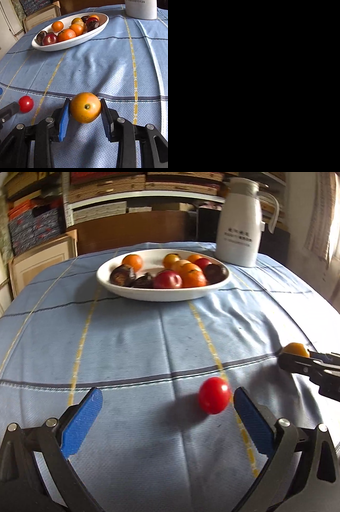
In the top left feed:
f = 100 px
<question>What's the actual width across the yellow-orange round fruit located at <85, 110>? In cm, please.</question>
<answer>roughly 3.4 cm</answer>
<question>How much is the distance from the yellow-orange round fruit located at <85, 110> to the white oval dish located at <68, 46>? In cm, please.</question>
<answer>roughly 16.6 cm</answer>
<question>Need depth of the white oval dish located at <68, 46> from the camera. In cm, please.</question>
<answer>roughly 22.2 cm</answer>
